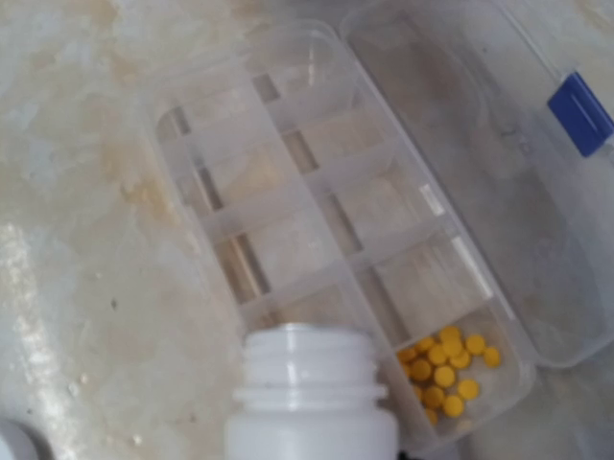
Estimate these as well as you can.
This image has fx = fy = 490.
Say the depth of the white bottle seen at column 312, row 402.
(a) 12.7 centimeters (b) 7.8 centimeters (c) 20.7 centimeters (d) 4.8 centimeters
b
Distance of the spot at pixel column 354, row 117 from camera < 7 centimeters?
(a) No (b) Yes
a
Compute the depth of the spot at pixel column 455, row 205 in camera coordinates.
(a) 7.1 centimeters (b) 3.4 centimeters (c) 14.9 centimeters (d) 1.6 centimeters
c
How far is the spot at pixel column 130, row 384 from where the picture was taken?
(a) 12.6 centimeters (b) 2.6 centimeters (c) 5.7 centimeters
a
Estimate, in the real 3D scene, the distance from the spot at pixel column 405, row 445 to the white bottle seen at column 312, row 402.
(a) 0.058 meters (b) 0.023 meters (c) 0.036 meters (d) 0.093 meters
a
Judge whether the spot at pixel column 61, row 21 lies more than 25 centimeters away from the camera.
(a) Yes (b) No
b
